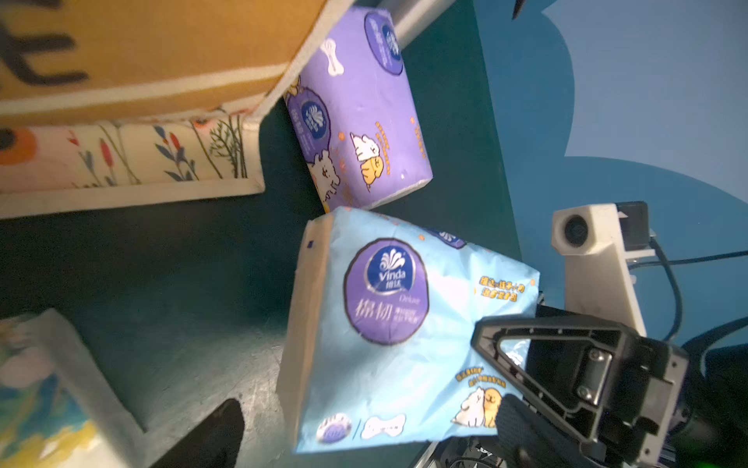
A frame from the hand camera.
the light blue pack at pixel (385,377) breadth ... 109mm
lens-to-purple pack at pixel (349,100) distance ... 183mm
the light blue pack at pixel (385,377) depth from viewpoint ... 119mm
